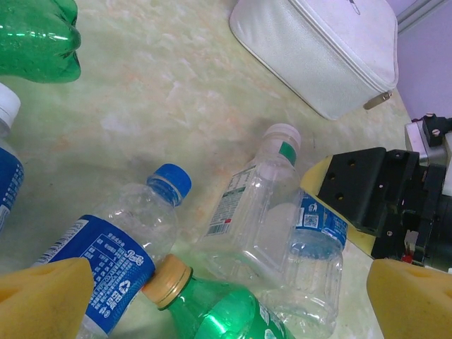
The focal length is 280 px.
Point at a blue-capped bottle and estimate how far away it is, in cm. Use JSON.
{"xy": [129, 233], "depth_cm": 15.7}
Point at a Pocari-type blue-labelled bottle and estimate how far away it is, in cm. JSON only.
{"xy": [11, 169], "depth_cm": 14.5}
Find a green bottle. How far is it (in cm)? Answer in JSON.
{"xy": [209, 310], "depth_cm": 17.0}
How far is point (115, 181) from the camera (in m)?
0.218
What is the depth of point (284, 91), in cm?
38.5
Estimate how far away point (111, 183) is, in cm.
21.6
